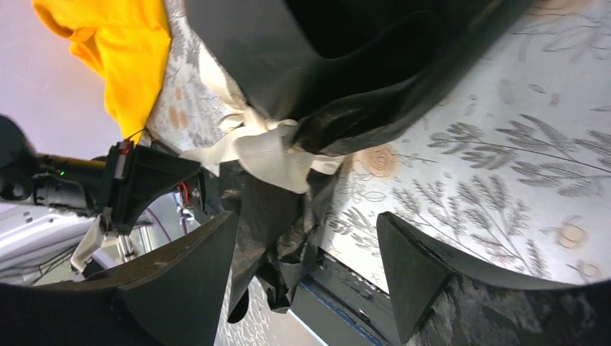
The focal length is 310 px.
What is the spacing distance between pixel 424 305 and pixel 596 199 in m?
0.12

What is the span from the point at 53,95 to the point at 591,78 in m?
0.83

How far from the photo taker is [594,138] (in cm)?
14.2

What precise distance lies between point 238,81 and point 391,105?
0.257 ft

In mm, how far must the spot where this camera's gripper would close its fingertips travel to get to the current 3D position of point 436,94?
89

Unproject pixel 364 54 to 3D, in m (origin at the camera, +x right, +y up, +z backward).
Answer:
(0.020, 0.043, -0.108)

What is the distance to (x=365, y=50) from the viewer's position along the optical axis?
0.348ft

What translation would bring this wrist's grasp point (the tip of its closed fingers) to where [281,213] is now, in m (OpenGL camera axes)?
(-0.020, -0.010, -0.087)

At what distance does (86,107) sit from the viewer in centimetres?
68.1

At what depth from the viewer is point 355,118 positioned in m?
0.18

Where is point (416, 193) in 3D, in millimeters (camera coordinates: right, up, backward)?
(76, -12, -218)

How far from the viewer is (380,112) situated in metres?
0.17

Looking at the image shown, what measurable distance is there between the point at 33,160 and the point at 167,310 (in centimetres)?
30.9

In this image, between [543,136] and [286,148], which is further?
[286,148]

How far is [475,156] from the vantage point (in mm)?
183

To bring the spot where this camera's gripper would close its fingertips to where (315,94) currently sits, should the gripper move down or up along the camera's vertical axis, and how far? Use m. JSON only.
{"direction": "up", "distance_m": 0.055}

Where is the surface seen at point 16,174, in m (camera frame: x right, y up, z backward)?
(-0.261, 0.002, -0.276)

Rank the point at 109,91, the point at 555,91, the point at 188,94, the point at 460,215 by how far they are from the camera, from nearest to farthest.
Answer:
the point at 555,91 → the point at 460,215 → the point at 188,94 → the point at 109,91

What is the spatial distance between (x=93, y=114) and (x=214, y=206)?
0.44 m

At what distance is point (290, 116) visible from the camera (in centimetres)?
17.6

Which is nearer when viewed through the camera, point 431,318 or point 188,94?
point 431,318

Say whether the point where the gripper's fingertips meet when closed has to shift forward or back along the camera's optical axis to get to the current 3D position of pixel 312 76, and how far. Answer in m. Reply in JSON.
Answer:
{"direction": "back", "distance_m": 0.032}

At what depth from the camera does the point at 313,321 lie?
14.22 inches

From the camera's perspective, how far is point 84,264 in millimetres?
308

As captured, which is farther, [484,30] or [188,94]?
[188,94]

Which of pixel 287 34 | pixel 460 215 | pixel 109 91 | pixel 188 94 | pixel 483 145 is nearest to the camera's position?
pixel 287 34

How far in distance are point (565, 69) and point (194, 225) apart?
567mm
